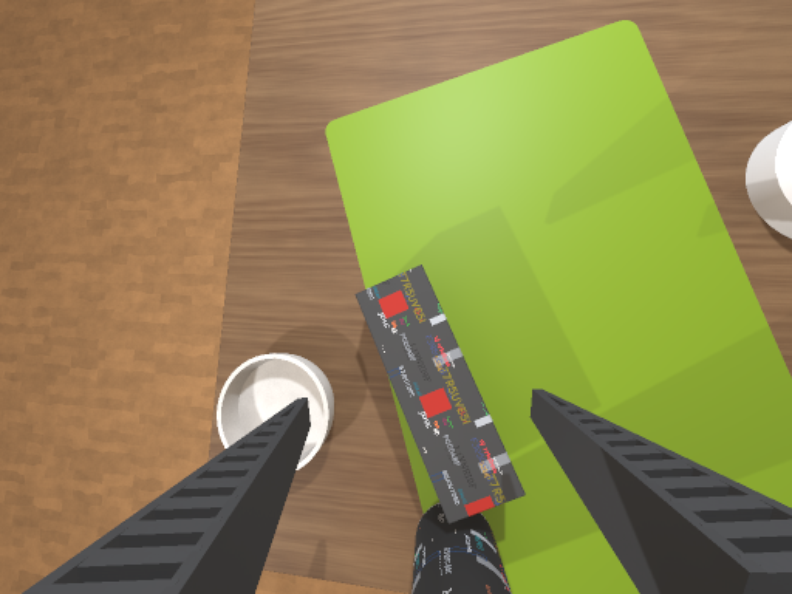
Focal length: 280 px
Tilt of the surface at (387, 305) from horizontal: 0 degrees
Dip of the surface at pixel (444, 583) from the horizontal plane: 90 degrees
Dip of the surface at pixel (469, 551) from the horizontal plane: 90 degrees
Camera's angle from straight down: 9 degrees
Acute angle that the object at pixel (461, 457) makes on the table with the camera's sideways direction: 67 degrees
